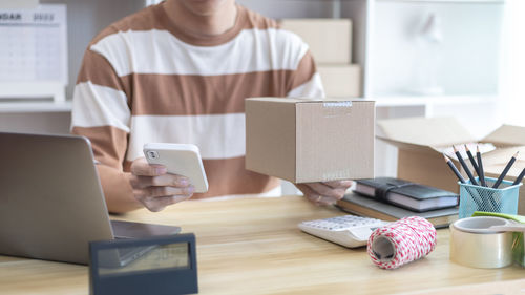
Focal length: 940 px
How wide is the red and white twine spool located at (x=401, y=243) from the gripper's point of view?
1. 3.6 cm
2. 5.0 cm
2

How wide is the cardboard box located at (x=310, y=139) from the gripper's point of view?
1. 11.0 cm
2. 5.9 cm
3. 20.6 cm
1

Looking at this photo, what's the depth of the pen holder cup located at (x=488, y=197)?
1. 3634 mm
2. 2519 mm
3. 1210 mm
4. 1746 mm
3

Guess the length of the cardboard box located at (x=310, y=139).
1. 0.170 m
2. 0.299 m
1

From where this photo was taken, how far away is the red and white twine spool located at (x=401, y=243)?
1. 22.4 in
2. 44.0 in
2

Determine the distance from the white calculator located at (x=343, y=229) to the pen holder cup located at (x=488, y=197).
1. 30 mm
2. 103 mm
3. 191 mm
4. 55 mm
3

